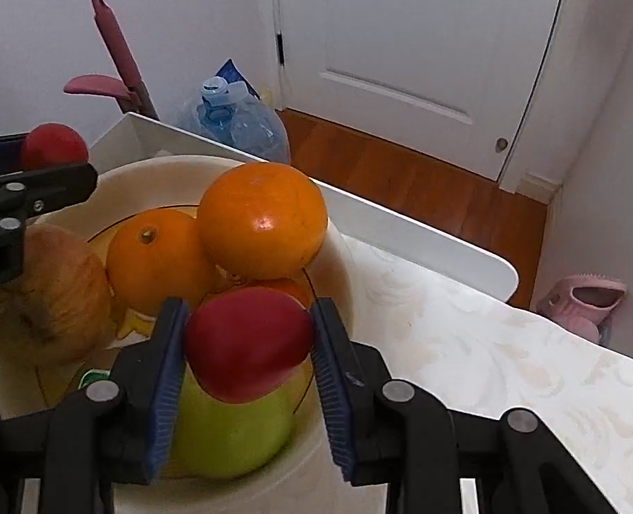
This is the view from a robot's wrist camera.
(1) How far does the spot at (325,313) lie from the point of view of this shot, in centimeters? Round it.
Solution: Somewhere near 12 cm.
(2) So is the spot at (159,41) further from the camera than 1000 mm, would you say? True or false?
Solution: False
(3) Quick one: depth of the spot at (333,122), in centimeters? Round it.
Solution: Depth: 135 cm.
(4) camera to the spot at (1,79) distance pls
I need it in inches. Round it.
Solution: The spot at (1,79) sits about 19 in away.
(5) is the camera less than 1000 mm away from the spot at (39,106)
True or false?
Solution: True
